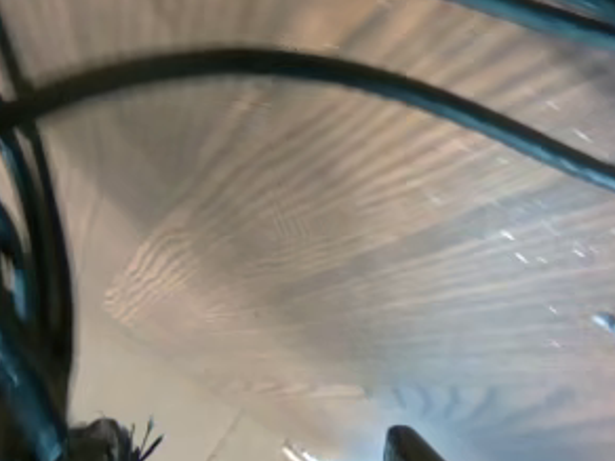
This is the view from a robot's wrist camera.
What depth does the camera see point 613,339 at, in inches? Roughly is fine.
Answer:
8 in from the camera.
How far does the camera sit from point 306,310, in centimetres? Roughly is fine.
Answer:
36 cm, roughly.
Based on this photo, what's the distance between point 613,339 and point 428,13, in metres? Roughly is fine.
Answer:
Straight line: 0.13 m.
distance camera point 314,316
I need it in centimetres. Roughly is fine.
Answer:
Around 36 cm.
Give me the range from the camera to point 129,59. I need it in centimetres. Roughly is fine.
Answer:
Looks like 23 cm.
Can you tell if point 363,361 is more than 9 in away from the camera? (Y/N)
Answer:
Y
